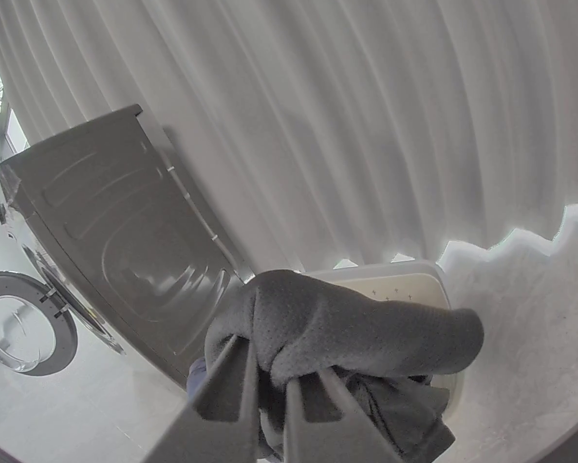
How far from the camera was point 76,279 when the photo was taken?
410 mm

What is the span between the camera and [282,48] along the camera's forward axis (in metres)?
0.484

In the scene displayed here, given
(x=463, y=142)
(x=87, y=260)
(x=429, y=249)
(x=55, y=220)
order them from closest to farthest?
(x=55, y=220)
(x=87, y=260)
(x=463, y=142)
(x=429, y=249)

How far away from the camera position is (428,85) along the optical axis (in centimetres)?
48.8

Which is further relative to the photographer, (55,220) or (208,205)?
(208,205)

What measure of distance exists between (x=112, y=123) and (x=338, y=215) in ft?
2.321

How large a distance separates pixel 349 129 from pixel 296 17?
30.6 cm

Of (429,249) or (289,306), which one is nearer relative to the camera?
(289,306)

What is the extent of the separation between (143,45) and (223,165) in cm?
48.9

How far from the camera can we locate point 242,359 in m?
0.080

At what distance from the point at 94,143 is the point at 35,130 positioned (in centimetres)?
120.9

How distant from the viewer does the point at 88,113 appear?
766 mm

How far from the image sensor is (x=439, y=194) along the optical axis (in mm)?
618

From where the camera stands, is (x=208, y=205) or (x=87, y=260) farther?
(x=208, y=205)

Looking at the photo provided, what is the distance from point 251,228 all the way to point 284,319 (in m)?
0.867

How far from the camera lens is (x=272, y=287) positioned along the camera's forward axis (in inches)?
3.42

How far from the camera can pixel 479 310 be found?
23.20 inches

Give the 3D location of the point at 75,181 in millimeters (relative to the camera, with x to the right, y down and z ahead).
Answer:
(-457, -92, 423)

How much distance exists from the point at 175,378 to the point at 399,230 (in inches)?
29.07

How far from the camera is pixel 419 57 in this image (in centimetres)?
45.4

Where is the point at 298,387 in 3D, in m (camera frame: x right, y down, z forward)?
(0.004, 0.046, 0.071)

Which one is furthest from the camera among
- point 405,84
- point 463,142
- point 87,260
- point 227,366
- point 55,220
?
point 463,142

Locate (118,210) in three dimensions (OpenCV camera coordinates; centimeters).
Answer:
(-39.6, -3.9, 51.0)
